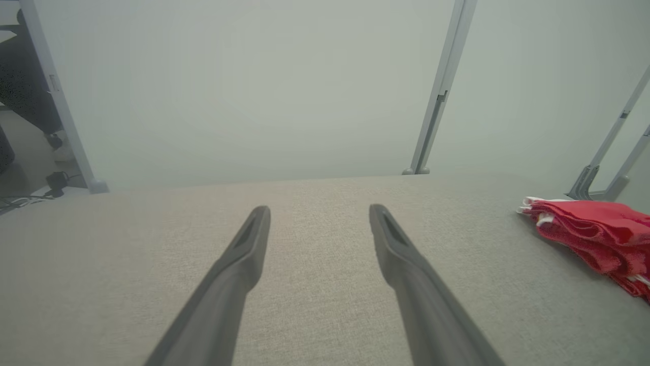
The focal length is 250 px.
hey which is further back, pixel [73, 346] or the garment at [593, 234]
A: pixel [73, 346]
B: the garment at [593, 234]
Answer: B
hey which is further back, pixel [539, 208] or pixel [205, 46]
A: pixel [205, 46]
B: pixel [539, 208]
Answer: A
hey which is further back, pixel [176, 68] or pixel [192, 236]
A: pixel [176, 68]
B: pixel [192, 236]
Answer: A
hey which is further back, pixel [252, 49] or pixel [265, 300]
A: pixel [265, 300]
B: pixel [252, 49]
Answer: B
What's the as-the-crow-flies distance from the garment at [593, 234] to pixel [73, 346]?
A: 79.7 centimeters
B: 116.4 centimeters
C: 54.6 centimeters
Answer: C
